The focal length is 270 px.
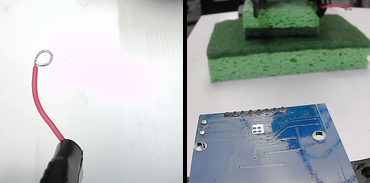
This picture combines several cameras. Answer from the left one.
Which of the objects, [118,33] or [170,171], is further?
[118,33]

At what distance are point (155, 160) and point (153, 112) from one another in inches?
2.84

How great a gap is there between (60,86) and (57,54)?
0.06 metres

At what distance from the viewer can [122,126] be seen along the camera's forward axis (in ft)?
1.17

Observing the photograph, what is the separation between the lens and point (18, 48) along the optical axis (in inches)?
16.87

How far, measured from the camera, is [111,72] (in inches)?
15.82

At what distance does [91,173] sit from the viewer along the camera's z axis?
321 mm

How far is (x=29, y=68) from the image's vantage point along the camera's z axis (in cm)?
40.5

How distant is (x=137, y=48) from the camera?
0.43 metres

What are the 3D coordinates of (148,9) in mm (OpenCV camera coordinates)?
(111, -162, 482)

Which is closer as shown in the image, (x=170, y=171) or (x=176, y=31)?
(x=170, y=171)

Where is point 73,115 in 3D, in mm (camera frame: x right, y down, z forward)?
(-24, 34, 363)

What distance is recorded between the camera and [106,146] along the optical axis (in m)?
0.34

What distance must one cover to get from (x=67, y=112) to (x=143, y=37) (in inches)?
7.48

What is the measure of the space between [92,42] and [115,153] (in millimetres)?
193

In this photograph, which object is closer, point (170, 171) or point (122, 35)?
point (170, 171)

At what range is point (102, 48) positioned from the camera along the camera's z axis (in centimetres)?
42.6

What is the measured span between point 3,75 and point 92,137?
6.86 inches

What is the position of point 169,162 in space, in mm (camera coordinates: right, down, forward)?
(103, 96, 327)

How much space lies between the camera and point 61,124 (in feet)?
1.17

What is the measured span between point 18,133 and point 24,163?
45mm
